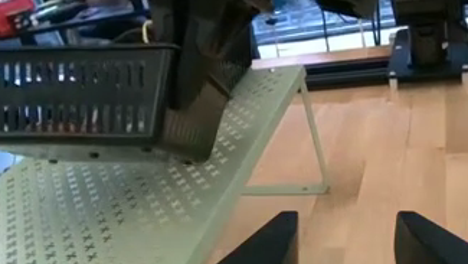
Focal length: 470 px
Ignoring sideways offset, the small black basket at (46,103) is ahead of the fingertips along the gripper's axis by 6.4 inches.
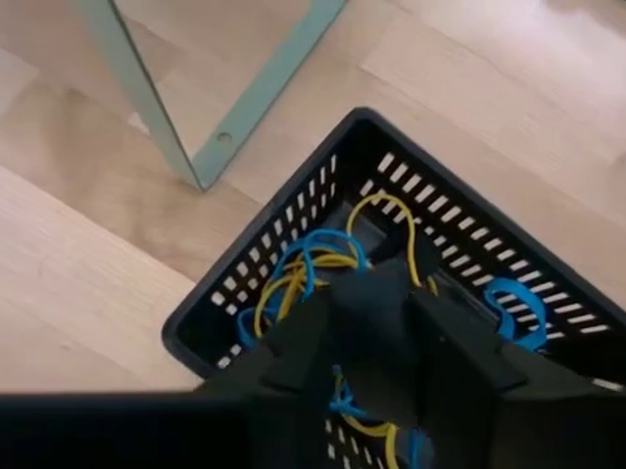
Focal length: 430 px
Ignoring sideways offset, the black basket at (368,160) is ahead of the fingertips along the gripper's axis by 3.2 inches.
